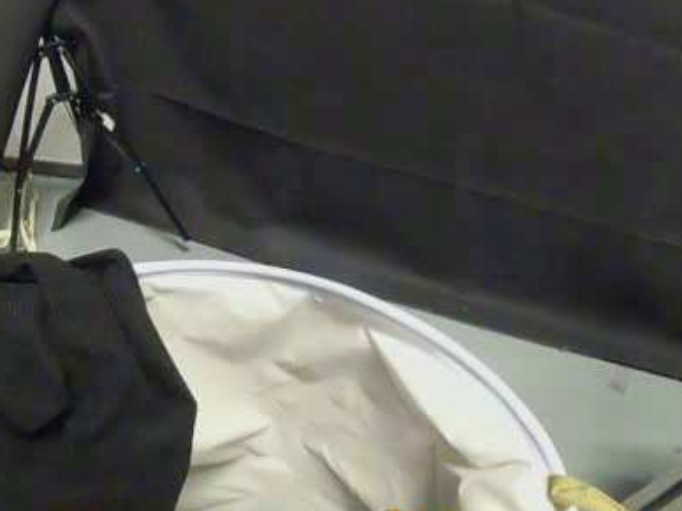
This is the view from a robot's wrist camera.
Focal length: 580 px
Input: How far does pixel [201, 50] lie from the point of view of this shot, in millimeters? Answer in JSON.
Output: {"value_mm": 827}
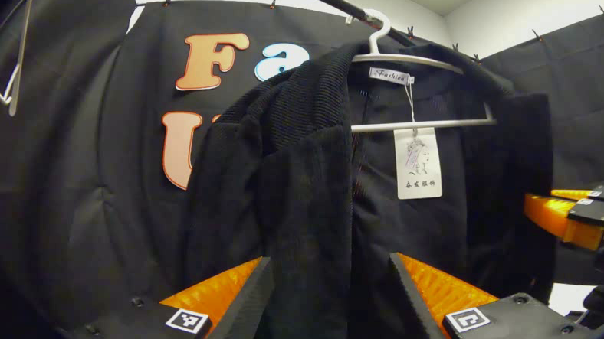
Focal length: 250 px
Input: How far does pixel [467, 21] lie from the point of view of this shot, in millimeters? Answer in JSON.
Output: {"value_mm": 1611}
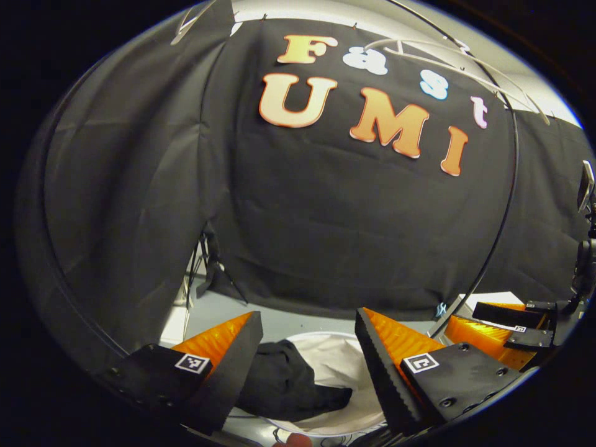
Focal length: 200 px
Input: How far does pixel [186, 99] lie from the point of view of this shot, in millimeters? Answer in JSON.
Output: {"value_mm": 565}
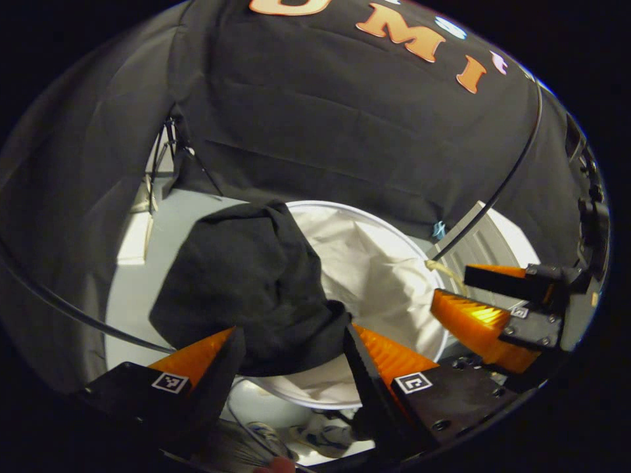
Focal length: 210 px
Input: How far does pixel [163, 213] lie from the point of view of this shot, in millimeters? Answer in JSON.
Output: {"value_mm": 731}
